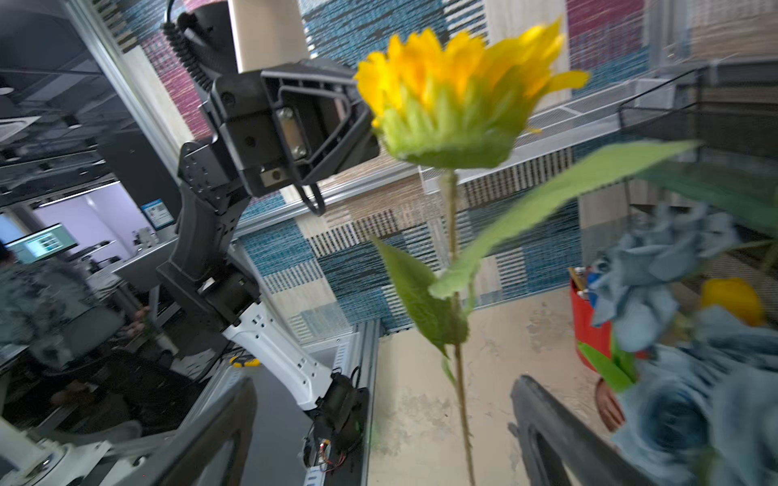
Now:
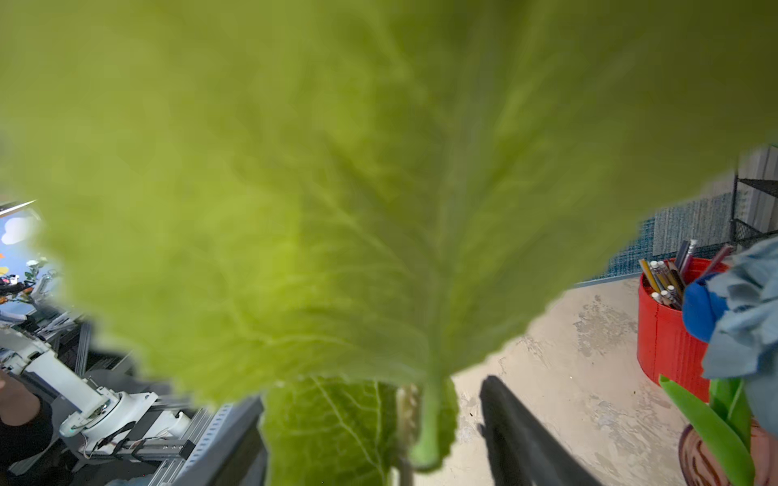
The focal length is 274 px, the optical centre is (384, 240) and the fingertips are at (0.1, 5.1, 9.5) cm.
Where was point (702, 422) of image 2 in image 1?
[606, 370]
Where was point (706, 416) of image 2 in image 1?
[608, 366]
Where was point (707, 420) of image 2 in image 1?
[609, 368]
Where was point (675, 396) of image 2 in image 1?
[590, 356]
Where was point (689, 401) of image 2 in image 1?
[599, 357]
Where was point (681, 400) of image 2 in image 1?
[594, 358]
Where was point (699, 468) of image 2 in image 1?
[609, 407]
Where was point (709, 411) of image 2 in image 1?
[610, 363]
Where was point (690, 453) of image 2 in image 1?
[603, 399]
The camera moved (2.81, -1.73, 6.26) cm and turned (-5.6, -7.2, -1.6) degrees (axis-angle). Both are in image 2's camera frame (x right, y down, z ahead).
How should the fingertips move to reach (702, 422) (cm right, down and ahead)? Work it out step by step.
Same point in image 1: (606, 370)
Lens distortion: small
Without the rotation = (606, 370) rotated by (5.6, 7.2, 1.6) degrees = (654, 358)
Disparity in y = 358 - 422 = -64 px
Pixels from centre = 358 - 240 = 118 px
Depth = (focal length * move down - pixels from centre * move ahead) / disparity = (274 * (-1.73) - 118 * 6.26) / (-64) = (-474.02 - 738.68) / (-64) = -1212.7 / (-64) = 18.9 cm
Right of the camera ≈ 22.0 cm
Down from the camera ≈ 11.7 cm
From the fingertips = (right, down, depth) - fingertips = (22.0, 11.7, 18.9) - (0.1, 5.1, 9.5) = (21.9, 6.6, 9.4) cm
Is that point where the fingertips would close? no
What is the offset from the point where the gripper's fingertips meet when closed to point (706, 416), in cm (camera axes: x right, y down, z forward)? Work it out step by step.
Same point in image 1: (608, 366)
Lens distortion: small
Without the rotation = (608, 366) rotated by (5.6, 7.2, 1.6) degrees = (657, 355)
Disparity in y = 355 - 416 = -61 px
Pixels from centre = 355 - 240 = 115 px
Depth = (focal length * move down - pixels from centre * move ahead) / disparity = (274 * (-1.73) - 115 * 6.26) / (-61) = (-474.02 - 719.9) / (-61) = -1193.92 / (-61) = 19.6 cm
Right of the camera ≈ 23.1 cm
Down from the camera ≈ 11.9 cm
From the fingertips = (right, down, depth) - fingertips = (23.1, 11.9, 19.6) - (0.1, 5.1, 9.5) = (23.0, 6.8, 10.1) cm
Is that point where the fingertips would close? no
